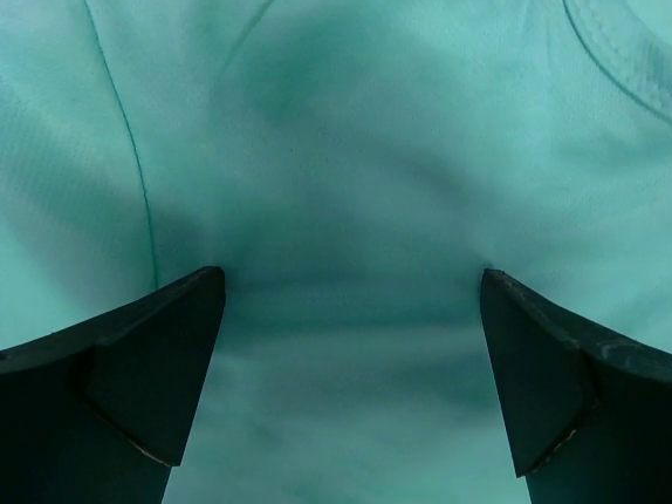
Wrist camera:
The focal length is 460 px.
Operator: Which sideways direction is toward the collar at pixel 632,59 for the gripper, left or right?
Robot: right
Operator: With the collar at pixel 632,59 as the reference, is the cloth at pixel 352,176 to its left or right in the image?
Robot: left
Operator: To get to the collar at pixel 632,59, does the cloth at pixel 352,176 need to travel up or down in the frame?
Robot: up
